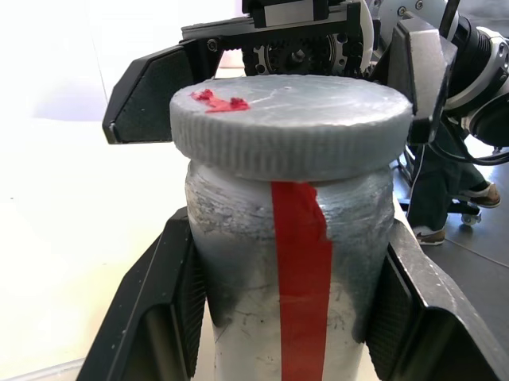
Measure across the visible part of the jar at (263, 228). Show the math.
Physical span ≈ 4.2 cm
Endpoints: (192, 228), (390, 228)
Apparent span = 390 − 192 = 198 px
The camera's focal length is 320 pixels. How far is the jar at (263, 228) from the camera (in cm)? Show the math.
Depth = focal length × physical span ÷ apparent span = 320 × 4.2 ÷ 198 = 6.8 cm
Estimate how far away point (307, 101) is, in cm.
6.3
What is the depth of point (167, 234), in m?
0.07
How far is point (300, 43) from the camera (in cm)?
12.7
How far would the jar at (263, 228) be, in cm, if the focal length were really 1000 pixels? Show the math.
Depth = focal length × physical span ÷ apparent span = 1000 × 4.2 ÷ 198 = 21.2 cm
